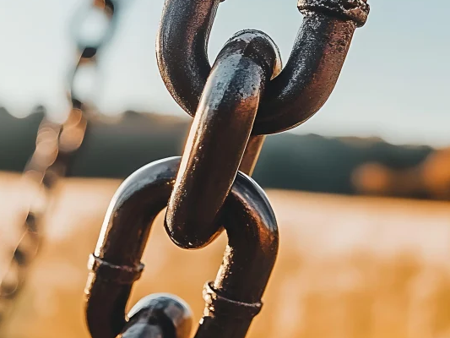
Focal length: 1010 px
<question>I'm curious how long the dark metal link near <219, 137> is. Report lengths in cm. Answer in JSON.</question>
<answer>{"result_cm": 5.2}</answer>
